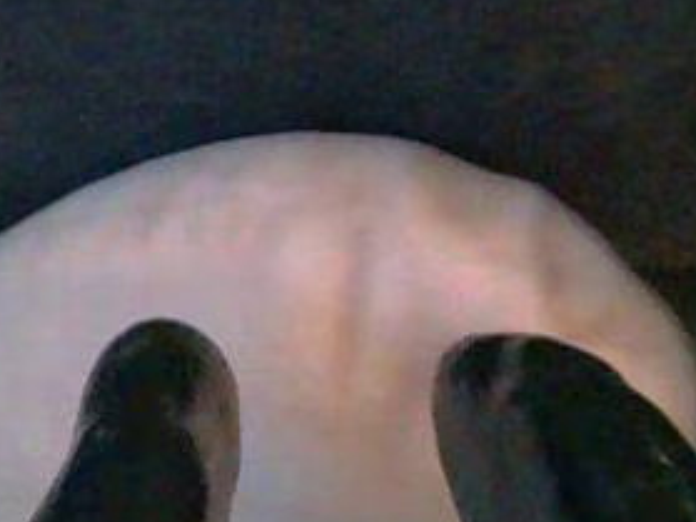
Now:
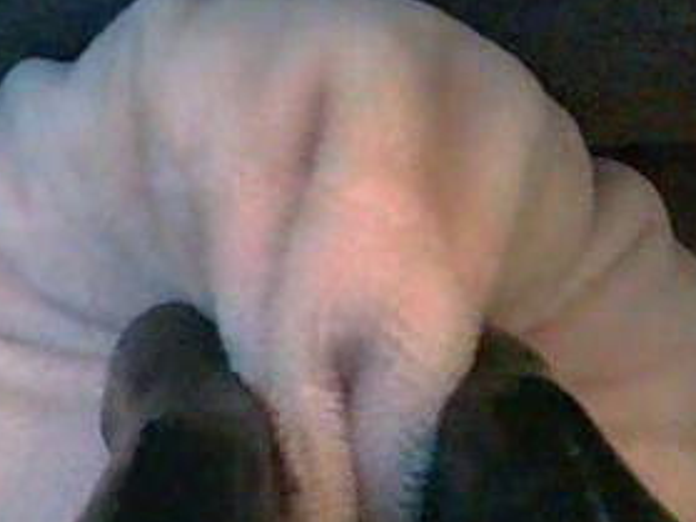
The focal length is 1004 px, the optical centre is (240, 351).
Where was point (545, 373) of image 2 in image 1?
on the gripper
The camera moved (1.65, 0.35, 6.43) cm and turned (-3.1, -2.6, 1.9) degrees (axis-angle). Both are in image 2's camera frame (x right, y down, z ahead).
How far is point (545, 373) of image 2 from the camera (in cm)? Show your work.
Same point in image 1: it moves with the camera, so can't triangulate
Depth: about 7.5 cm
